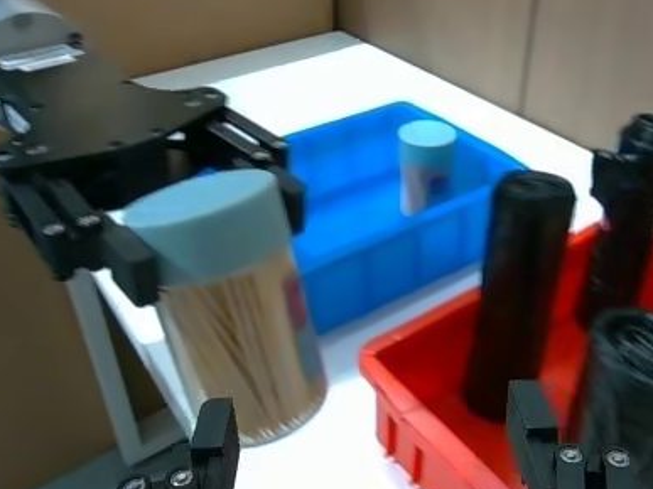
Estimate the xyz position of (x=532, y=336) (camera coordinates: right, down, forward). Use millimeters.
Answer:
(117, 52, 375)

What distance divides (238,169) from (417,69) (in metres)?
0.697

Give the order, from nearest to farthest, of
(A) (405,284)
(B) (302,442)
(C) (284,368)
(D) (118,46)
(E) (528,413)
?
(E) (528,413) < (C) (284,368) < (B) (302,442) < (A) (405,284) < (D) (118,46)

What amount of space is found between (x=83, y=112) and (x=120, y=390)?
0.880m

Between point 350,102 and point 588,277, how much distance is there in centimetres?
42.8

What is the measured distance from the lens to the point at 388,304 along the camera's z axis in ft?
1.680

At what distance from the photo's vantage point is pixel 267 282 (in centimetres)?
20.3

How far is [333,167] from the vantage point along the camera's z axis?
0.623 meters

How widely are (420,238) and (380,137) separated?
177 millimetres

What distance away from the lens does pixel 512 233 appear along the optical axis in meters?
0.340

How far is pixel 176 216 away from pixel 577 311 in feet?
1.200

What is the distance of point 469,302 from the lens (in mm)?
405

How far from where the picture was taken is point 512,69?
0.750 metres

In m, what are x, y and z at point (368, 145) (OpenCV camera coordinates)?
(0.041, -0.095, 0.635)

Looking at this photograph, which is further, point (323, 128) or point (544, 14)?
point (544, 14)

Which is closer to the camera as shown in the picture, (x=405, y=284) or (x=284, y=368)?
(x=284, y=368)

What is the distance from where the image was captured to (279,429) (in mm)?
217

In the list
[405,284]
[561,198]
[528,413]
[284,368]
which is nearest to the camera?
[528,413]

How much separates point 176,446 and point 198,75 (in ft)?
2.159

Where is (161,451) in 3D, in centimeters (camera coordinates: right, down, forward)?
(-28.2, 35.4, 117.6)

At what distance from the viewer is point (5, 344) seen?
3.083 feet

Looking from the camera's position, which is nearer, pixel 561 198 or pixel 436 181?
pixel 561 198

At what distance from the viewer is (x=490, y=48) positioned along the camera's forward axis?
76.6cm
